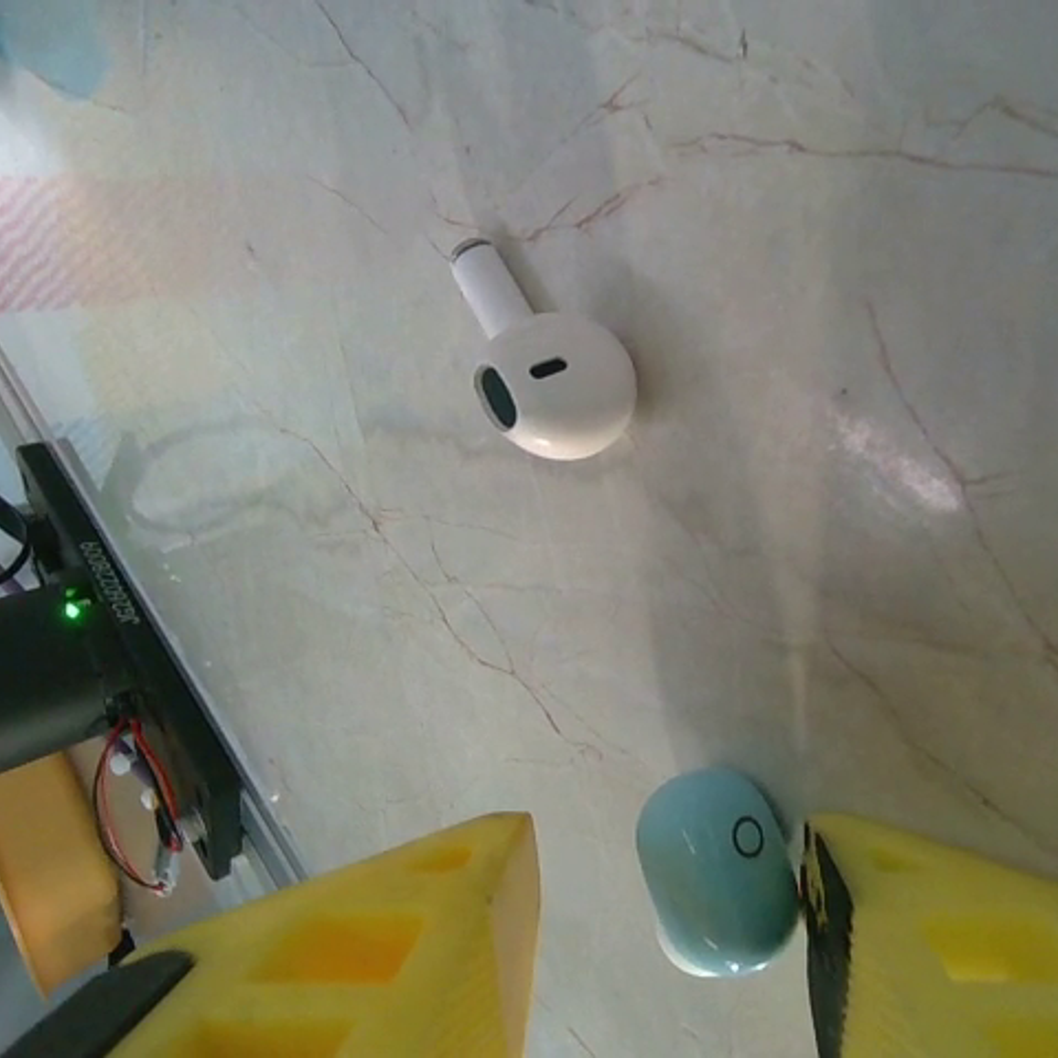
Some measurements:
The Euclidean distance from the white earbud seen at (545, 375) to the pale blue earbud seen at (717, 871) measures 5.4 centimetres.
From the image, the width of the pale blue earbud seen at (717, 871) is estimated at 1.6 centimetres.
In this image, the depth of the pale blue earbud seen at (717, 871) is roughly 9.0 centimetres.
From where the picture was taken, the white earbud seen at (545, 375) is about 8.4 centimetres away.
